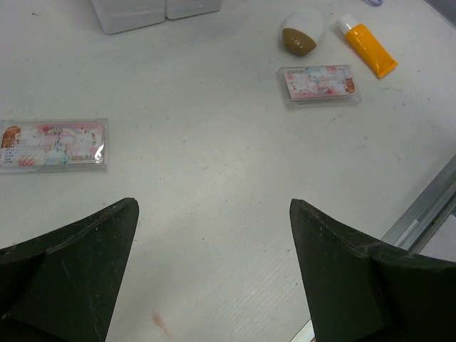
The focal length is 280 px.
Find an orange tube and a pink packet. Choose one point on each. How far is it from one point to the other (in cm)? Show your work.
Orange tube: at (367, 48), depth ≈ 43.8 cm
Pink packet: at (53, 144), depth ≈ 31.5 cm
Difference across the image ≈ 45.2 cm
Depth difference = 43.8 - 31.5 = 12.3 cm
Straight-line distance = sqrt(difference across the image^2 + depth difference^2) = sqrt(45.2^2 + 12.3^2) = 46.8 cm
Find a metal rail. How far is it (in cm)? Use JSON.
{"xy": [427, 210], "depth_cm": 37.7}
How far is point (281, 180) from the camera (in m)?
0.359
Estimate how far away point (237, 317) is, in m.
0.299
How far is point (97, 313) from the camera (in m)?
0.105
